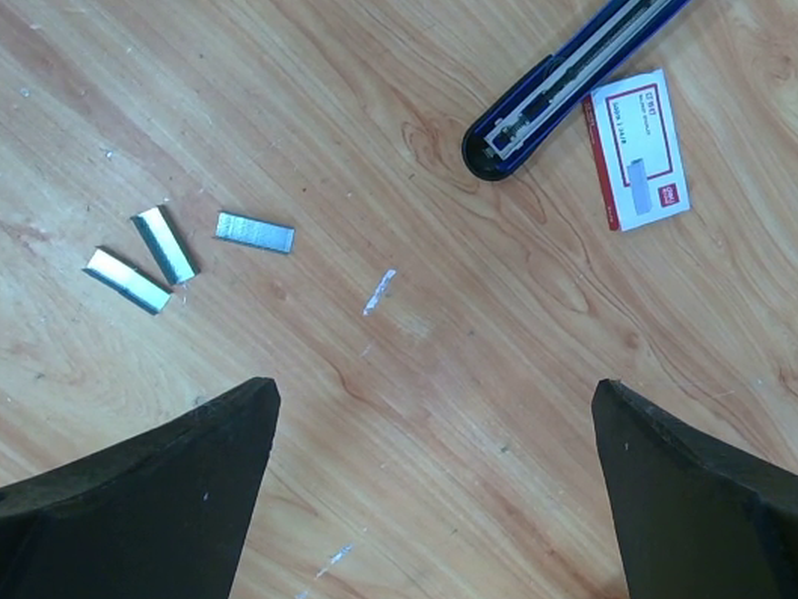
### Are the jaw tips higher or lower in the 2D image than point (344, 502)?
Higher.

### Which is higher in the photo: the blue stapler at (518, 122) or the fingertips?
The blue stapler at (518, 122).

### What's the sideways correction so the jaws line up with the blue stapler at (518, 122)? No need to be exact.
Right: 3 centimetres.

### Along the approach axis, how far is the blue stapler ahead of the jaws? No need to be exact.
15 centimetres.

